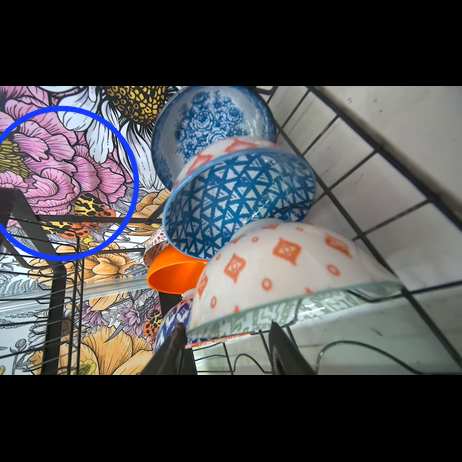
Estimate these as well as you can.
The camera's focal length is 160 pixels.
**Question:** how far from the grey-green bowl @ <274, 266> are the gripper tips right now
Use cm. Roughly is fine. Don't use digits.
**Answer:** six centimetres

